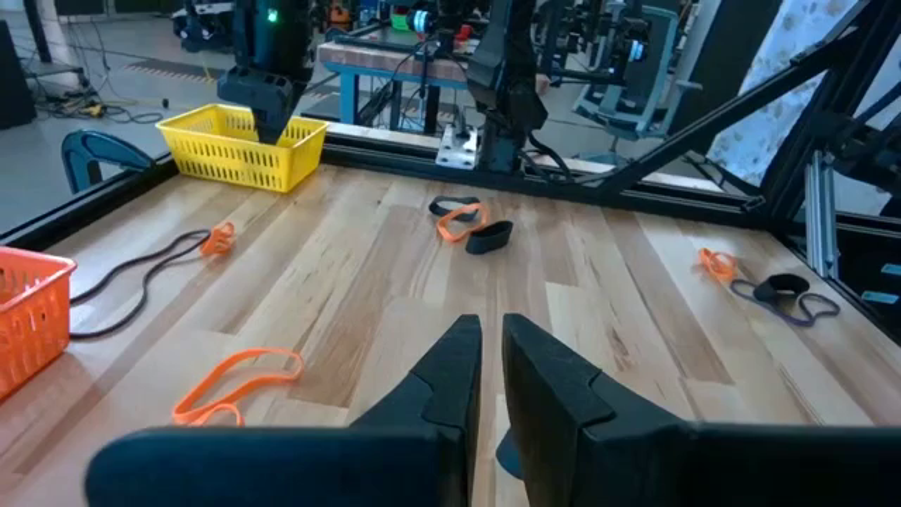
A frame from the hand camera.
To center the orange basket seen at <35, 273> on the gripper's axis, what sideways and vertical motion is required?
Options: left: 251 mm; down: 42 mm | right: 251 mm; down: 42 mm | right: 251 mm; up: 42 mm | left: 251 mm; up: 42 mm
left: 251 mm; down: 42 mm
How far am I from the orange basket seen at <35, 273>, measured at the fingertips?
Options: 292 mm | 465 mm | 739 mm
292 mm
